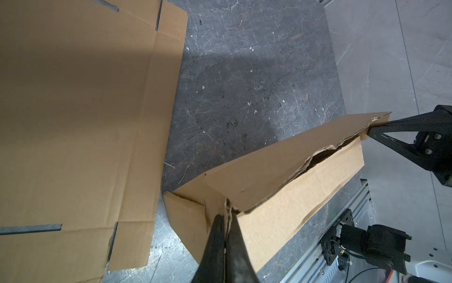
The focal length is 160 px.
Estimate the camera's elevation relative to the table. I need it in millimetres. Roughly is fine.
260 millimeters.
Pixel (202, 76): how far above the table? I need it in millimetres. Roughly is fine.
0 millimeters.
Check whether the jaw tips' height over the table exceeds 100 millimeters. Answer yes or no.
Yes.
